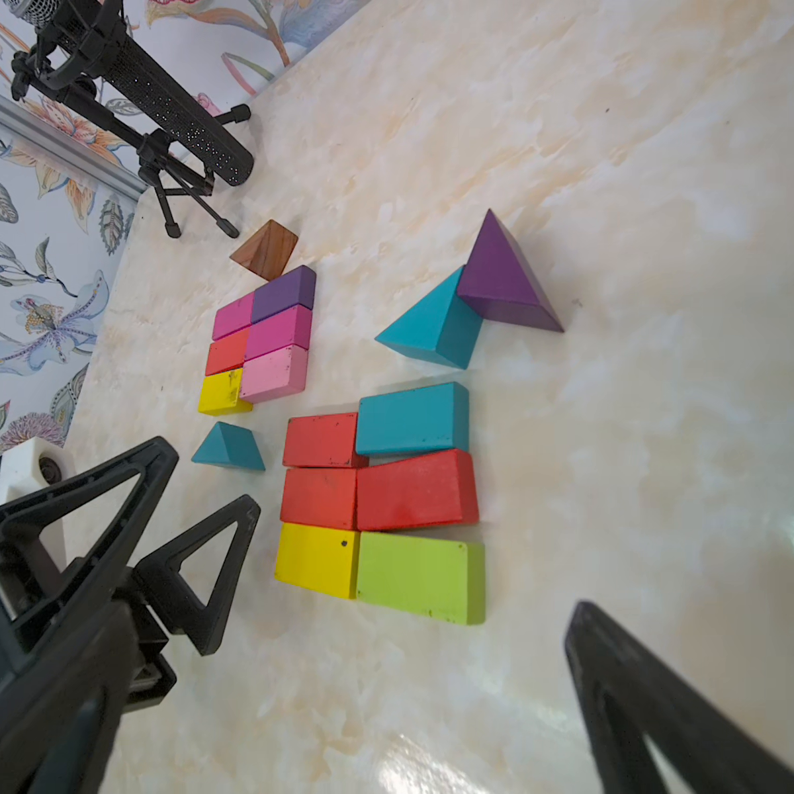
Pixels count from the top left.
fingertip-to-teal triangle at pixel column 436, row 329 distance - 14 cm
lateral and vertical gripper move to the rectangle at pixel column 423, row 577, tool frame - 3 cm to the right, 7 cm down
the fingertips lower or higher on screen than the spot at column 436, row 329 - lower
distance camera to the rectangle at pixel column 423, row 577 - 19 cm
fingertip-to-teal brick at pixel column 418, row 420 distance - 13 cm
